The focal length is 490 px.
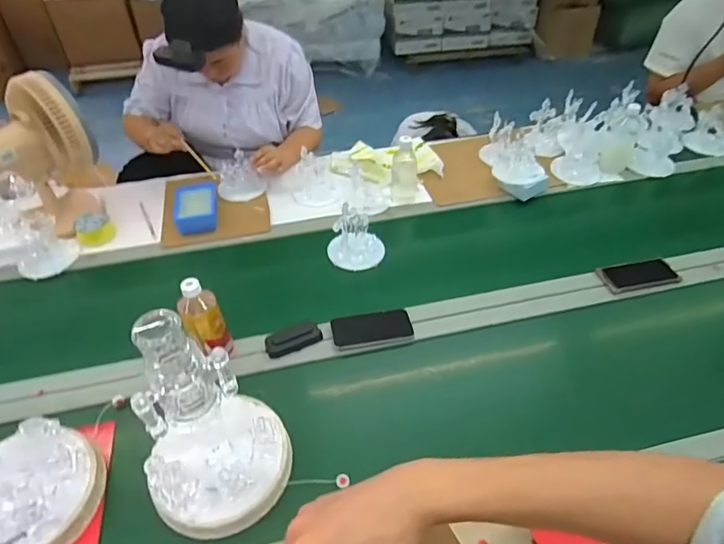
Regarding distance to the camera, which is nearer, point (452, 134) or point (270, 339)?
point (270, 339)

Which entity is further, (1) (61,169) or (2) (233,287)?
(2) (233,287)

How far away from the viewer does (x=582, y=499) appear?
1.043 feet

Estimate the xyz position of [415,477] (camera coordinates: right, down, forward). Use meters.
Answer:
(0.036, 0.139, 0.331)

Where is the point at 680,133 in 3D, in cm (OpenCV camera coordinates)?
(100.5, -43.7, 154.1)

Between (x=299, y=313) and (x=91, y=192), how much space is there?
700 millimetres

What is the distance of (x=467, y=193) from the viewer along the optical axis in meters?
1.317

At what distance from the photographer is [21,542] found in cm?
65.7

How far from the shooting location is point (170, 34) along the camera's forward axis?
1.126 metres

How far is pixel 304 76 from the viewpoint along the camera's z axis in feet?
4.596

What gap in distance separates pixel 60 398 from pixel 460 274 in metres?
1.071

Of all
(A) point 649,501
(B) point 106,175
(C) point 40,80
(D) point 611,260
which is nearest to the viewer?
(A) point 649,501

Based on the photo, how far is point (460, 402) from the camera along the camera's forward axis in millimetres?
897

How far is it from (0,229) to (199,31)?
620 millimetres

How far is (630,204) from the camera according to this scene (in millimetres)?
1485

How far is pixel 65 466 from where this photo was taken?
0.698m

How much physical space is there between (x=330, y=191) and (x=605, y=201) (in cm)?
80.8

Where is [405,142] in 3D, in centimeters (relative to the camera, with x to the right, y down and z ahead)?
(10.6, -31.8, 120.0)

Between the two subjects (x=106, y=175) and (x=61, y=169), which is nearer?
(x=61, y=169)

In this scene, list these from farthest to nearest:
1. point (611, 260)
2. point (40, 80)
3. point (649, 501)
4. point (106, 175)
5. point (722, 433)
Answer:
point (106, 175) → point (611, 260) → point (40, 80) → point (722, 433) → point (649, 501)

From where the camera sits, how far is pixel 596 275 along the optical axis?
3.472 ft

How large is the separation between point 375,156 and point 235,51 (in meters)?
0.459

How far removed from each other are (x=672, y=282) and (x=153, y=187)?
1335mm
